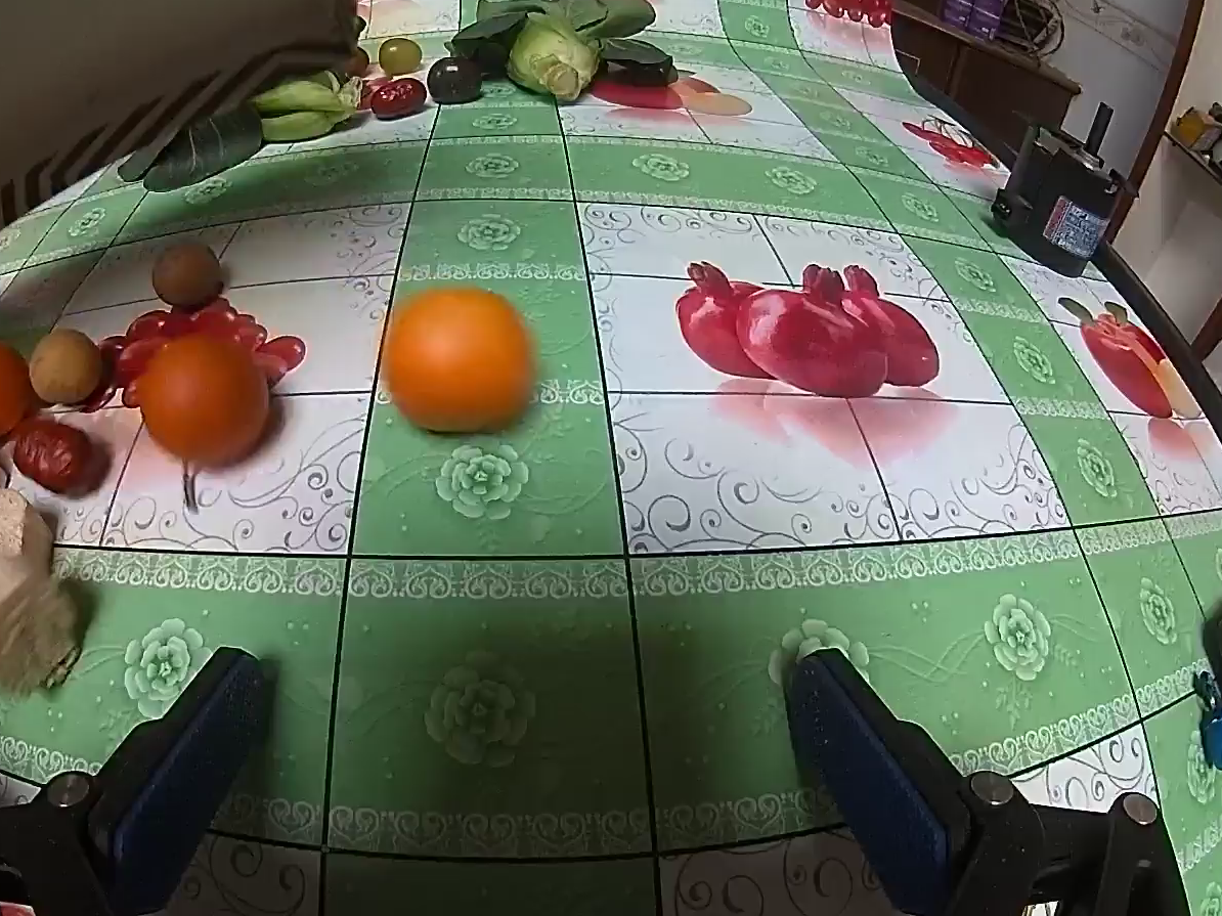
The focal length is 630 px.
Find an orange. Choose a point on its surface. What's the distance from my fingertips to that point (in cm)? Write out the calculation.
Where the fingertips would meet: at (531, 647), depth ≈ 12.9 cm
Orange: at (460, 367), depth ≈ 12.9 cm
Forward = object depth - fingertip depth = 12.9 - 12.9 = 0.0 cm
Right of the fingertips ≈ -1.5 cm
Down from the fingertips ≈ -5.8 cm
Straight-line distance = √(forward² + right² + down²) = √(0.0² + (-1.5)² + (-5.8)²) = 6.0 cm
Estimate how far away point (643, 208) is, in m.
0.21
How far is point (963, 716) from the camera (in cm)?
10.3
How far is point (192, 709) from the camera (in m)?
0.08
